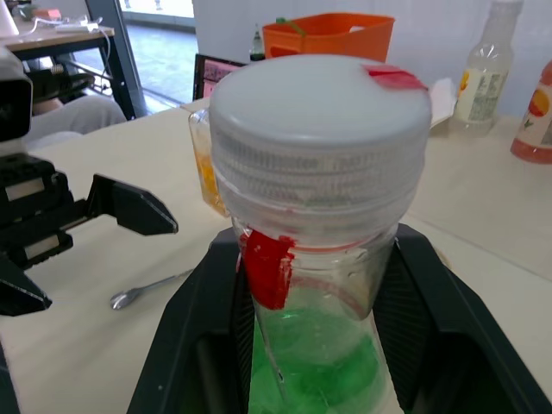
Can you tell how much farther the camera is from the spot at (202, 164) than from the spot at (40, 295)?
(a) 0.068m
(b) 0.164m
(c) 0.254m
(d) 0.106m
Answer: (c)
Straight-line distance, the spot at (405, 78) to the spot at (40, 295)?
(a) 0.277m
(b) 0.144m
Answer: (b)
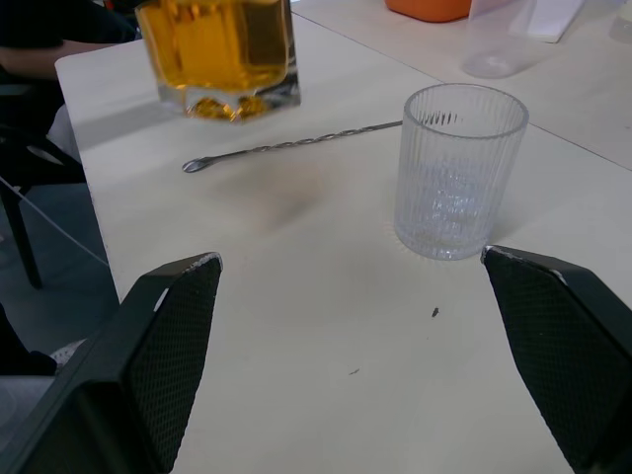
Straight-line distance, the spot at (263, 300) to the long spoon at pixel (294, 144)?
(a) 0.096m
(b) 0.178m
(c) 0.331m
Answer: (b)
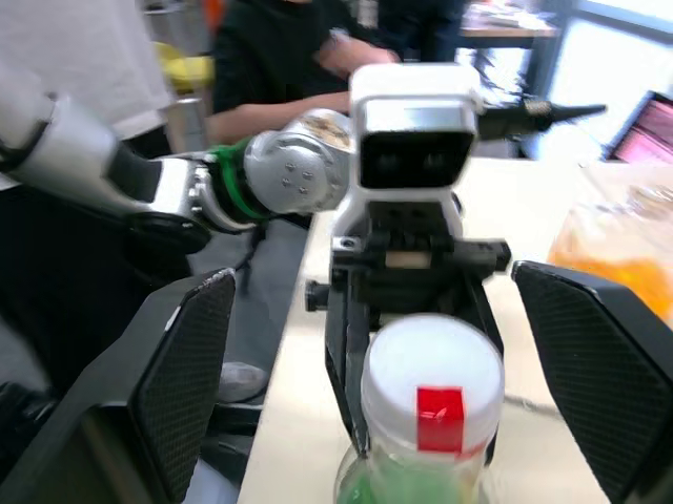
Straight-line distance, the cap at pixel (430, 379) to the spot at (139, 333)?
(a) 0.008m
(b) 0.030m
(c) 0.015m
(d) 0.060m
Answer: (d)
